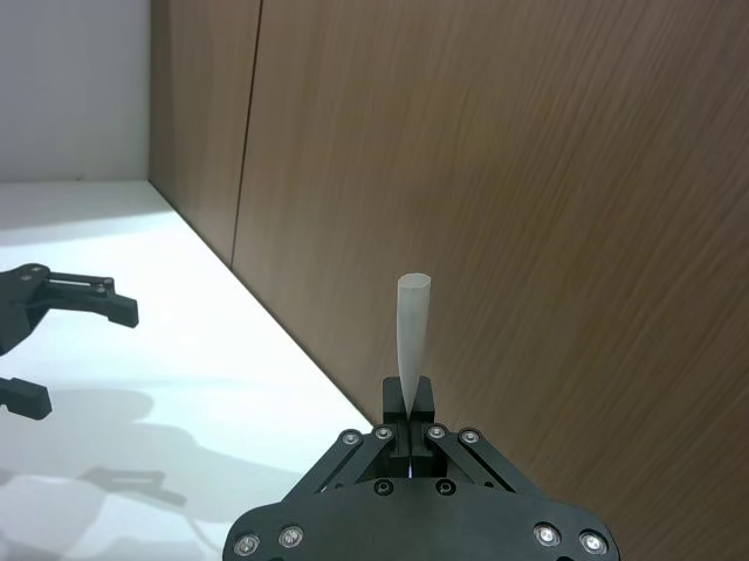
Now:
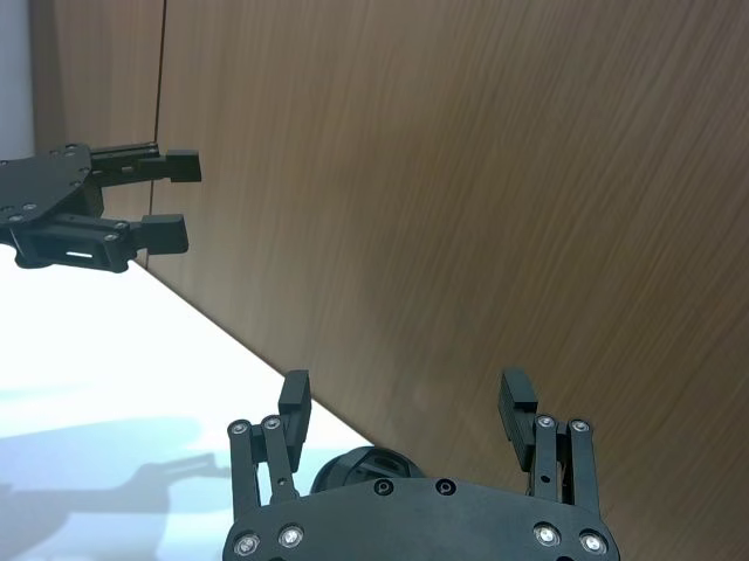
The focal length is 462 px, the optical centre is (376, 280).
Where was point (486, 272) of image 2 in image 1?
[556, 330]
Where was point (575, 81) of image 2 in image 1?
[680, 127]
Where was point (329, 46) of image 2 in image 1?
[407, 71]
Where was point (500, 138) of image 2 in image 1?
[583, 185]
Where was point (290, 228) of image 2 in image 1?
[359, 252]
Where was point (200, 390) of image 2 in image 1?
[262, 403]
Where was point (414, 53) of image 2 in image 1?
[495, 84]
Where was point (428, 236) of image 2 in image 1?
[496, 282]
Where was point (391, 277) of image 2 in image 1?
[454, 318]
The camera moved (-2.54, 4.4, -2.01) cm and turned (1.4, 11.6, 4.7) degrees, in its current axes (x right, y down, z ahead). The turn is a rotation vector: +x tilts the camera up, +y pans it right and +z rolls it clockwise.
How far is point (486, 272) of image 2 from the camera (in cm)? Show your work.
In image 1: (556, 330)
Lens distortion: small
Without the rotation = (556, 330) rotated by (-1.4, -11.6, -4.7) degrees = (459, 328)
Parallax in y = 328 − 272 = 56 px
Pixels from centre = 328 − 280 = 48 px
Depth = (focal length × move down − pixels from centre × move ahead) ÷ parallax = (462 × 4.4 − 48 × (-2.01)) ÷ 56 = (2032.8 − (-96.48)) ÷ 56 = 2129.28 ÷ 56 = 38.0 cm
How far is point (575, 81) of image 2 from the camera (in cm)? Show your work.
In image 1: (680, 127)
Lens distortion: small
Without the rotation = (680, 127) rotated by (-1.4, -11.6, -4.7) degrees = (547, 136)
Parallax in y = 136 − 81 = 55 px
Pixels from centre = 136 − 280 = -144 px
Depth = (focal length × move down − pixels from centre × move ahead) ÷ parallax = (462 × 4.4 − (-144) × (-2.01)) ÷ 55 = (2032.8 − 289.44) ÷ 55 = 1743.36 ÷ 55 = 31.7 cm
